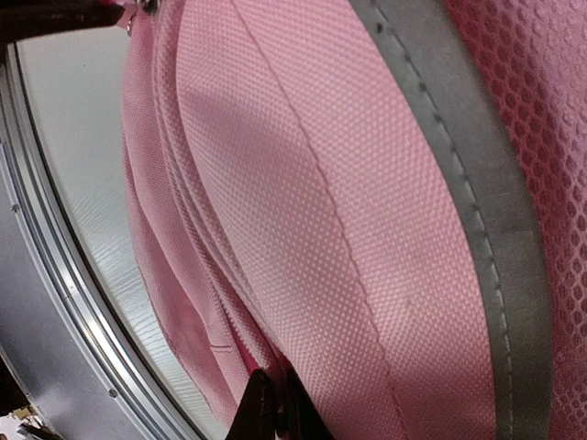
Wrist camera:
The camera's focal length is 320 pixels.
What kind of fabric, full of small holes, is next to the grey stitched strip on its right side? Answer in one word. Mesh
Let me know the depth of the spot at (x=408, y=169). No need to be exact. approximately 2 inches
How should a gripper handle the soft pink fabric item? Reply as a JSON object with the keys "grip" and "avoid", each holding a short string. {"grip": "pinch a thick fold or seam of the fabric firmly and lift slowly", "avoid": "yanking it or snagging the stitching"}
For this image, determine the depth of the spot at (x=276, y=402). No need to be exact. approximately 3 inches
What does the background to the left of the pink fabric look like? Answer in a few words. Pale surface with curved metal edging
